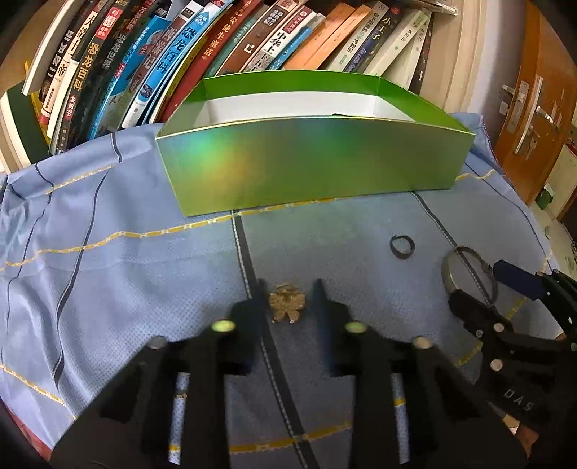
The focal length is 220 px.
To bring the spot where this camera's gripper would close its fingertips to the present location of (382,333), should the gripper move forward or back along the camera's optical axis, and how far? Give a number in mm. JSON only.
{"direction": "back", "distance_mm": 21}

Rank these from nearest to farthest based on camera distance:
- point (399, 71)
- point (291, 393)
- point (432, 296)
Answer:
point (291, 393) < point (432, 296) < point (399, 71)

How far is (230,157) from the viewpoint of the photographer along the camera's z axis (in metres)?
0.132

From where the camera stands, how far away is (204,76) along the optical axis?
0.780 feet

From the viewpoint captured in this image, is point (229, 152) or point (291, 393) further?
point (229, 152)

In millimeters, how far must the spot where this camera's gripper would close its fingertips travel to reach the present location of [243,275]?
29

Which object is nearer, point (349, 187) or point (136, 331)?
point (136, 331)

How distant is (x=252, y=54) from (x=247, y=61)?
0.012 m

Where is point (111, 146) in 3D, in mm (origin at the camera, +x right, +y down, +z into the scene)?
(-251, -118, 224)

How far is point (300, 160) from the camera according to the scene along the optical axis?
14.4cm

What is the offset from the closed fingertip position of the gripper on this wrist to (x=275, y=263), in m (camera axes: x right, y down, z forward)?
(-0.008, -0.013, 0.009)

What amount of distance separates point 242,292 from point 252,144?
0.295ft

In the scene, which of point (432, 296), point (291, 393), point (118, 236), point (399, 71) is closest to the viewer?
point (291, 393)

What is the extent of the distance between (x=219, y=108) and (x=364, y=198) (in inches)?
9.42

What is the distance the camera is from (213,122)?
0.925 feet

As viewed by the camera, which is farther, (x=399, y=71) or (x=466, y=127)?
(x=399, y=71)

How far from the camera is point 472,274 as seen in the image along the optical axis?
0.429 ft

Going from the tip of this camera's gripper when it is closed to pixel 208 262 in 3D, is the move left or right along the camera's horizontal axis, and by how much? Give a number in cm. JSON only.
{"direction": "left", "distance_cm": 5.2}

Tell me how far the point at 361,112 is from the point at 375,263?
278mm

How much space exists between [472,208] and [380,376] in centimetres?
21.9

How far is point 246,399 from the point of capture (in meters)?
0.087

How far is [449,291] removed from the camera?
0.123 metres

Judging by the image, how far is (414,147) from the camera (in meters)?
0.149

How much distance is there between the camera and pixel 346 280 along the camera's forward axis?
132 millimetres

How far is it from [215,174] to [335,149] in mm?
83

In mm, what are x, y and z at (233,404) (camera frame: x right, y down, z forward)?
(-28, 89, 84)

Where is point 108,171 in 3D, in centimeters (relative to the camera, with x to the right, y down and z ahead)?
(-23.4, -7.5, 21.1)
